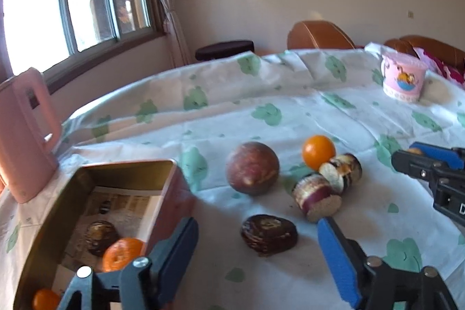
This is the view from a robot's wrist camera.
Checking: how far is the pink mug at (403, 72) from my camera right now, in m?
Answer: Around 0.29 meters.
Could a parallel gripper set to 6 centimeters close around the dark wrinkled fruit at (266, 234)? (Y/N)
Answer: Y.
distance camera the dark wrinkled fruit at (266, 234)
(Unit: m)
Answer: Maybe 0.14 meters.
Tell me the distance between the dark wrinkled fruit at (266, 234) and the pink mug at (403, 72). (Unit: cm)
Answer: Best guess: 38 centimeters.
